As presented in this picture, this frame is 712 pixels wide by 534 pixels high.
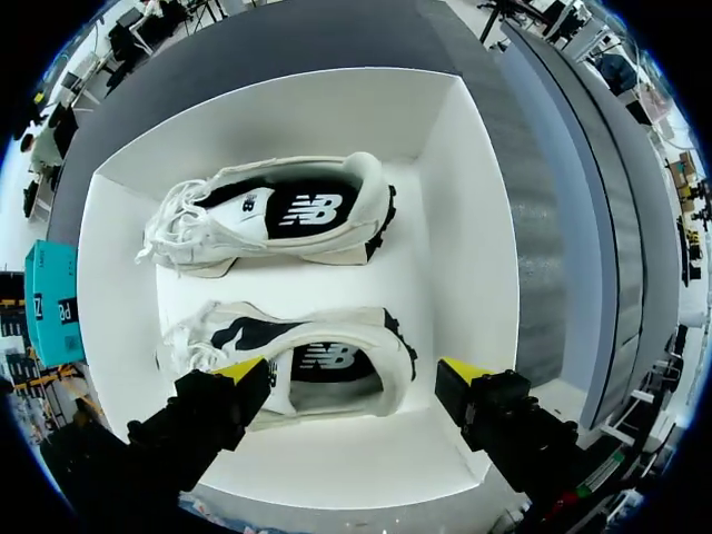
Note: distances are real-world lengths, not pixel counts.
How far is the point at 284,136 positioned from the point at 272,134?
0.040ft

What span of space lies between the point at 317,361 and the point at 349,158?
6.56 inches

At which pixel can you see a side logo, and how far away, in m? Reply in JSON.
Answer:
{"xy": [298, 208], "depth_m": 0.212}

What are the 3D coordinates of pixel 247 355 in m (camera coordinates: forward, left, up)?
(0.161, 0.082, -0.064)

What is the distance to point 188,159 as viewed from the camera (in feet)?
0.60

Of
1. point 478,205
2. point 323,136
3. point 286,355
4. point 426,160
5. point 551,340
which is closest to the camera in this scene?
point 478,205

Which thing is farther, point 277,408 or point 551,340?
point 551,340

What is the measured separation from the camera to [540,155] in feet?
0.84

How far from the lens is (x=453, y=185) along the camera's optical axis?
0.17 m

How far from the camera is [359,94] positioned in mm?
138

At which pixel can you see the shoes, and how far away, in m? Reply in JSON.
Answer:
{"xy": [334, 236], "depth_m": 0.168}

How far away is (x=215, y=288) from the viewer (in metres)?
0.25

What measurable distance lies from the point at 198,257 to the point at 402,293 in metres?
0.21

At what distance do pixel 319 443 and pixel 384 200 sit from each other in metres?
0.23

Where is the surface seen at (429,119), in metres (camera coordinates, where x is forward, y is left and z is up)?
(0.169, -0.067, 0.136)

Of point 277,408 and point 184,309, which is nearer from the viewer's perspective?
point 277,408

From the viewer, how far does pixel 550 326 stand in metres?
0.25

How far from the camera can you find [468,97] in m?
0.11

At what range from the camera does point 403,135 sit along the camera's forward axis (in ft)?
0.65
